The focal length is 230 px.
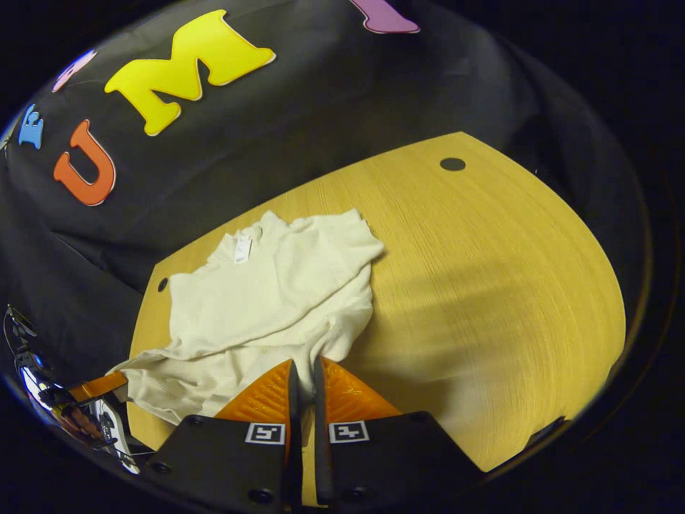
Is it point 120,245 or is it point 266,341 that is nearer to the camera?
point 266,341

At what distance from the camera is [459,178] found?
0.387 metres

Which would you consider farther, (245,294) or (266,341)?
(245,294)

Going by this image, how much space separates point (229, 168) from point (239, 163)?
28mm

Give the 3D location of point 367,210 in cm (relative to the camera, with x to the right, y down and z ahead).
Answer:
(4.7, -9.6, 41.6)

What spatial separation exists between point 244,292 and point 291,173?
1.160ft

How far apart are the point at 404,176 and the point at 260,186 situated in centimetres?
35.3

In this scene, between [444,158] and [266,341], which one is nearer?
[266,341]

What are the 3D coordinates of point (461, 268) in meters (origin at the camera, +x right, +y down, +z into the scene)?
(0.164, 0.016, 0.285)

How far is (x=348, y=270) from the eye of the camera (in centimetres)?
31.7

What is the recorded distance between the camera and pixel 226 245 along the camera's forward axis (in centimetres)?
46.9

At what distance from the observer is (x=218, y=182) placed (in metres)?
0.492

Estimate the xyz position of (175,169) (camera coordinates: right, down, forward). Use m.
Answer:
(-0.407, -0.258, 0.422)

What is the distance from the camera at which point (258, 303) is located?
0.329 metres

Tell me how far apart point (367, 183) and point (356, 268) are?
0.249 metres

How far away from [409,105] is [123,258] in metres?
1.094

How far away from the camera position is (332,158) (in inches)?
20.41

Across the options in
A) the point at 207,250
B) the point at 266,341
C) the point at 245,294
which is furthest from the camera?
the point at 207,250

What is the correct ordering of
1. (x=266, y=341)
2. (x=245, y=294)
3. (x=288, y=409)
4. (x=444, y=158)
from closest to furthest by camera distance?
(x=288, y=409) → (x=266, y=341) → (x=245, y=294) → (x=444, y=158)

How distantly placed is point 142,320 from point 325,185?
68.0cm

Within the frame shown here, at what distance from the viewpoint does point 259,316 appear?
310 millimetres

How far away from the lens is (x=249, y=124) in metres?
0.395

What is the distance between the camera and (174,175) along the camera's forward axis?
1.423ft
